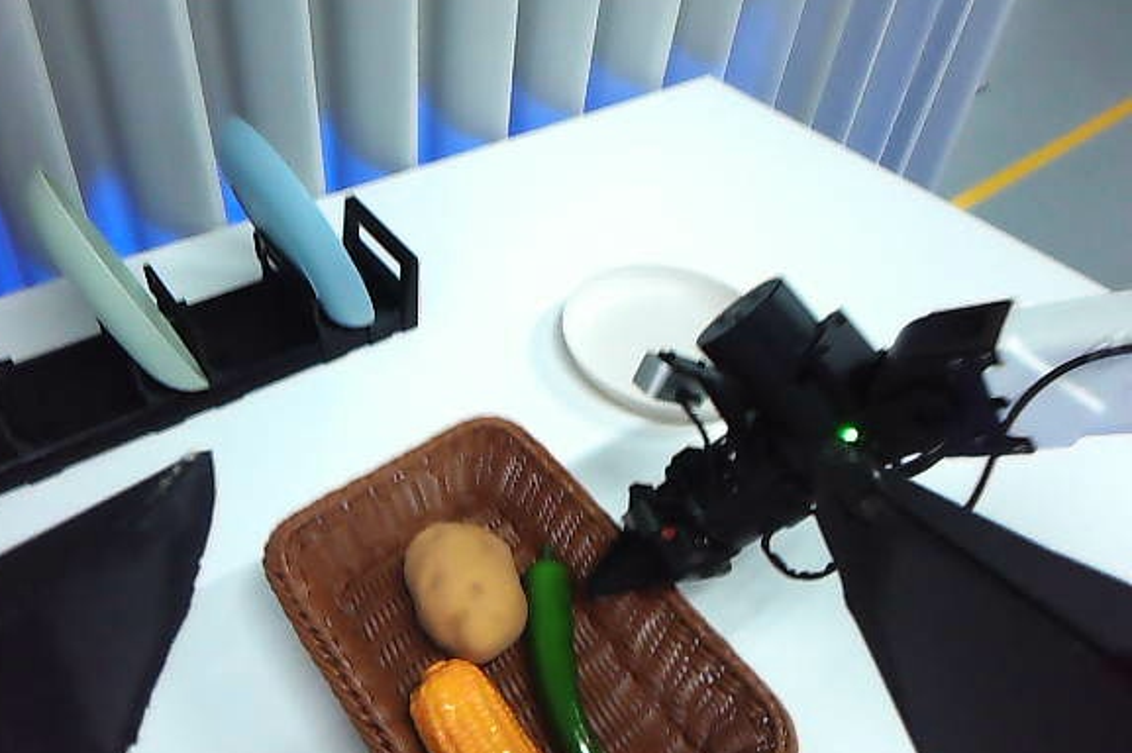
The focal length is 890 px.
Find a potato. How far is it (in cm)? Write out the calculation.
Location: (462, 581)
Edge pixels: (444, 522), (488, 659)
Span in pixels = sqrt((488 - 444)^2 + (659 - 522)^2) = 144 px
Actual span: about 9.0 cm
Depth = focal length * actual span / span in pixels = 890 * 9.0 / 144 = 55.6 cm
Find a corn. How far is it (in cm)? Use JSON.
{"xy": [467, 722], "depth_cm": 48.7}
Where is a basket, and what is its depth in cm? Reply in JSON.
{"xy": [671, 699], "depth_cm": 53.5}
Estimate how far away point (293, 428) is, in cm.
72.8
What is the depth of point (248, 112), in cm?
91.3
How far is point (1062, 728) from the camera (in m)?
0.083
